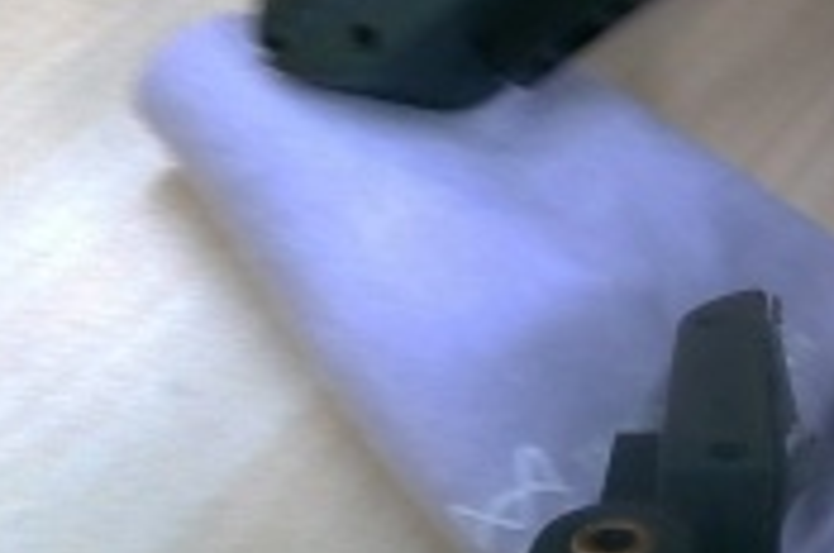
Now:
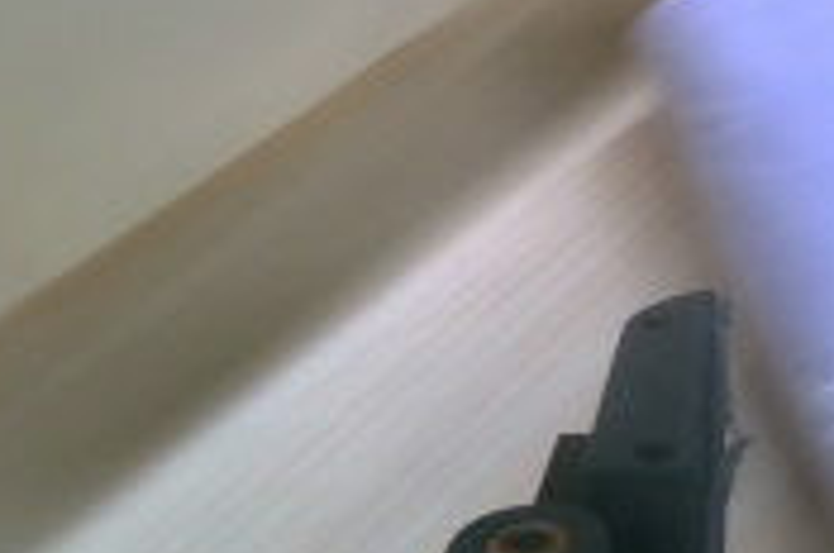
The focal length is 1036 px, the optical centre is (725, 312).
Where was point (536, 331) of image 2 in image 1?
[49, 143]
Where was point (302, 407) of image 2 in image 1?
out of view
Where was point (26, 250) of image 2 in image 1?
out of view
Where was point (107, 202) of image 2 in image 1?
out of view
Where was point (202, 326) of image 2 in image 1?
out of view
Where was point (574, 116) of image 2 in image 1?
out of view
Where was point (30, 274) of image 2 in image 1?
out of view
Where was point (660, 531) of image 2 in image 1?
on the gripper
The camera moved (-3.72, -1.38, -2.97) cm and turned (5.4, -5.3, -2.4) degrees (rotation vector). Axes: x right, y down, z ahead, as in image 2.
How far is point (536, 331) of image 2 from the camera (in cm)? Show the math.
In image 1: (49, 143)
Lens distortion: small
Corrected for the turn = (49, 143) rotated by (-5.4, 5.3, 2.4) degrees = (190, 224)
Shift in x = 190 - 536 = -346 px
Pixels from centre = 190 - 725 = -535 px
Depth = (focal length · move right - pixels from centre · move ahead) / shift = (1036 · (-3.72) - (-535) · (-2.97)) / (-346) = (-3853.92 - 1588.95) / (-346) = -5442.87 / (-346) = 15.7 cm
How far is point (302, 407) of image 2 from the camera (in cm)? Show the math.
In image 1: out of view, so can't triangulate
Depth ≈ 14.0 cm
